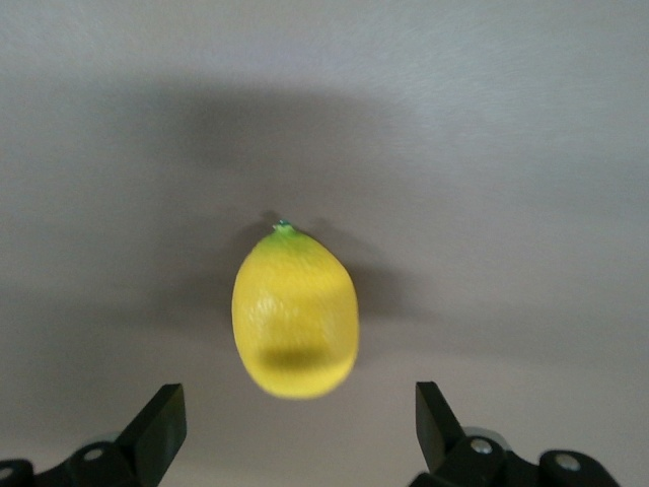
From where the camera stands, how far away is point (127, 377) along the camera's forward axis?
271 mm

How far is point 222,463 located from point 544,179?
29.0 cm

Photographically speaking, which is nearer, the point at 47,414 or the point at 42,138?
the point at 42,138

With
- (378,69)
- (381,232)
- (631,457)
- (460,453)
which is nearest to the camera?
(460,453)

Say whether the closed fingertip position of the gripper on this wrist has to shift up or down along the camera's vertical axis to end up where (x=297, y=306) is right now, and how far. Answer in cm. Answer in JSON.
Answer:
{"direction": "up", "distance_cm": 2.9}

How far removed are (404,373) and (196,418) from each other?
0.151 m

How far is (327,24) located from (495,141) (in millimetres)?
104

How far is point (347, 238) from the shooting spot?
22.8 cm

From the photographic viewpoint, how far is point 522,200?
0.214 meters

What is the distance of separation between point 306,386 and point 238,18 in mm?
189

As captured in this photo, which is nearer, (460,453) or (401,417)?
(460,453)

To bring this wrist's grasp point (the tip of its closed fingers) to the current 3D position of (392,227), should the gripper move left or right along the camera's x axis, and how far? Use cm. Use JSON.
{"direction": "right", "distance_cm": 4.8}

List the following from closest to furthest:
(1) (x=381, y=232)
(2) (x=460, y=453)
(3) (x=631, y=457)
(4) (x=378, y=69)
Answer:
(2) (x=460, y=453) < (4) (x=378, y=69) < (1) (x=381, y=232) < (3) (x=631, y=457)

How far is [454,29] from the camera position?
0.188m

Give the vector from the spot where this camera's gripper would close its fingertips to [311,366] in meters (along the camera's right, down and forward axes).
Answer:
(0.003, 0.003, 0.038)

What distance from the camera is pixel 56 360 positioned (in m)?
0.272

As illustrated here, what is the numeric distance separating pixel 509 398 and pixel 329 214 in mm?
173

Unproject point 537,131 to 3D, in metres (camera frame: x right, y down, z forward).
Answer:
(0.109, -0.059, 0.202)

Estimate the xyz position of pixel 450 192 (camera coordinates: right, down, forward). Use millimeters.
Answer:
(68, -29, 215)

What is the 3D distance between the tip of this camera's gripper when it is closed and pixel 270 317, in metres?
0.045

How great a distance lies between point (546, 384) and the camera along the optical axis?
253 millimetres

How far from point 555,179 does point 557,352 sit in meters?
0.111

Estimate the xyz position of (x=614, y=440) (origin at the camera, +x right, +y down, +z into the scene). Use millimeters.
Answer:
(196, 133, 265)

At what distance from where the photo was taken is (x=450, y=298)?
0.237 metres

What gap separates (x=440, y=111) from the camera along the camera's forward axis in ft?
0.660

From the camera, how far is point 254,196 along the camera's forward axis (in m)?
0.225

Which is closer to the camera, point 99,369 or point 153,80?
point 153,80
